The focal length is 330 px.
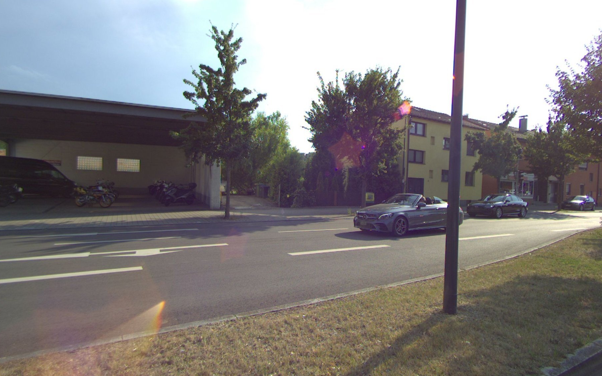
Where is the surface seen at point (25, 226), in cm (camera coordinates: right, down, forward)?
(-886, 119, 1064)

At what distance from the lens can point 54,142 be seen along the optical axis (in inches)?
1211

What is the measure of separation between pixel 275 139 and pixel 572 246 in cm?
2390

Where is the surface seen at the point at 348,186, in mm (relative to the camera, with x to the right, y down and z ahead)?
(3617, -140, 24639)

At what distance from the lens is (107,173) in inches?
1284

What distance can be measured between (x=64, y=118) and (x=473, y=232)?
68.4ft

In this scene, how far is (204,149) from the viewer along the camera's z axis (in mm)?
14353

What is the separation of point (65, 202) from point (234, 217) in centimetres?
1161

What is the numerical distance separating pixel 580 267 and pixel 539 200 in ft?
128

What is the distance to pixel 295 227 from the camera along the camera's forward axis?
12015 millimetres

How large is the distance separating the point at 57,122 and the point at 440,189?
29205 millimetres

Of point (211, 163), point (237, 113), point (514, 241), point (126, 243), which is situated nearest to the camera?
point (126, 243)

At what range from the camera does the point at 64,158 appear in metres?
31.1

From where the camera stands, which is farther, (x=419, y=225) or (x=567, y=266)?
(x=419, y=225)

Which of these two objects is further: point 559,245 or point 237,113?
point 237,113

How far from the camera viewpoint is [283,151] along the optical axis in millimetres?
27426

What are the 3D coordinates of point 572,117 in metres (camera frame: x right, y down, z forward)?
(5.88, -1.47, 6.98)

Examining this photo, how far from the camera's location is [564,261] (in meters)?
6.15

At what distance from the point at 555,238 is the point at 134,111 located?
17.8 meters

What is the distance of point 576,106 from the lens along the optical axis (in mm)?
6869

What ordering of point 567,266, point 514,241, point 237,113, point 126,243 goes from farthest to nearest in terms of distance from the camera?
1. point 237,113
2. point 514,241
3. point 126,243
4. point 567,266

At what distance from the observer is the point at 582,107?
711cm

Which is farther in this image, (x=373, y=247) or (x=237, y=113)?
(x=237, y=113)
